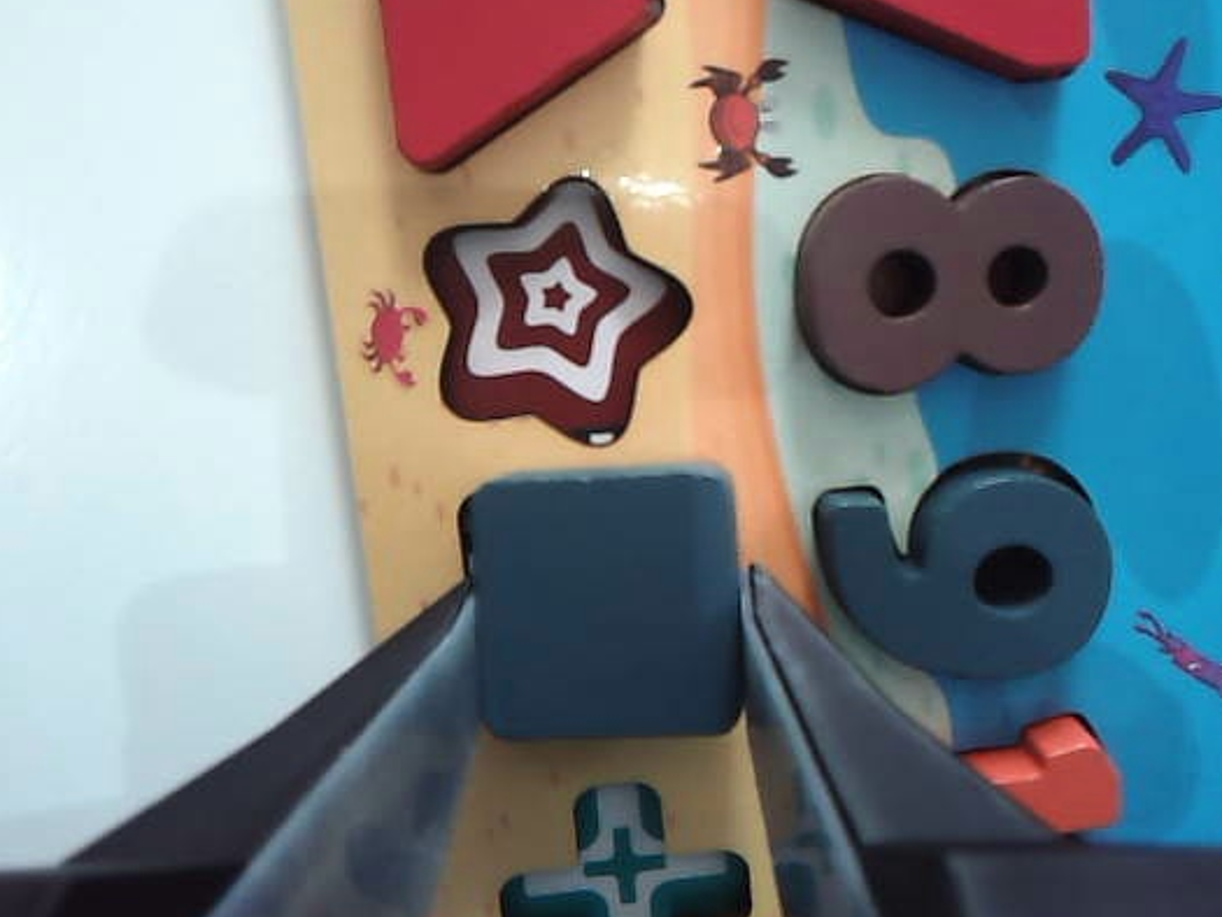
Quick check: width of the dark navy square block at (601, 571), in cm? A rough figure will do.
3 centimeters.

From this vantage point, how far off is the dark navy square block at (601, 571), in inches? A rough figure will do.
5 inches.

